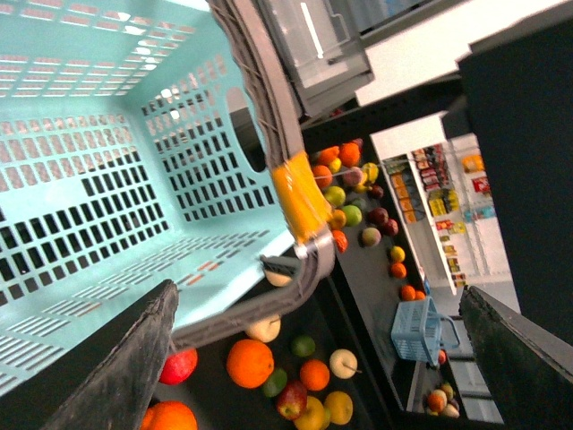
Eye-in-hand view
The range from the camera to the pale teal basket near 132,190 is 18.1 in.
The left/right displacement of the pale teal basket near 132,190 relative to the tool tip is 8.2 in left.
